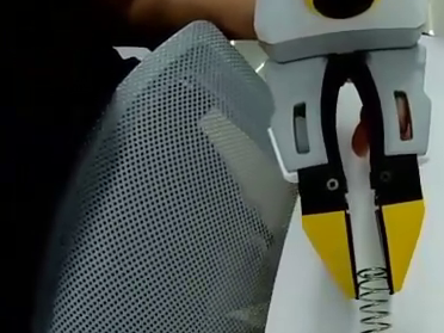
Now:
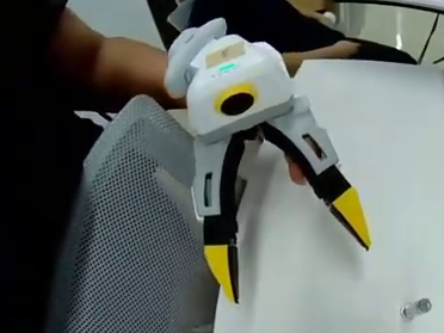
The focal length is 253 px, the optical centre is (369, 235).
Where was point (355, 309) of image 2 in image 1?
out of view
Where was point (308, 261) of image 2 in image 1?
hidden
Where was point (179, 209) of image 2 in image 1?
[233, 159]
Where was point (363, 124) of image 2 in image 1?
[443, 93]
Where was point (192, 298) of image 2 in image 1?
[237, 273]
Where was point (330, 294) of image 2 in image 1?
[425, 268]
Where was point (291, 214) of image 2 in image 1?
hidden
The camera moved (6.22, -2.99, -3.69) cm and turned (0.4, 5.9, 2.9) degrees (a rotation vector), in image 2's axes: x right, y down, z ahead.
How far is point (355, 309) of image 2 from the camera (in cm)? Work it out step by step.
In image 1: out of view, so can't triangulate
Estimated depth ~ 22.7 cm
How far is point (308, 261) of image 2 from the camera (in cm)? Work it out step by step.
In image 1: hidden, so can't triangulate
Estimated depth ~ 24.3 cm
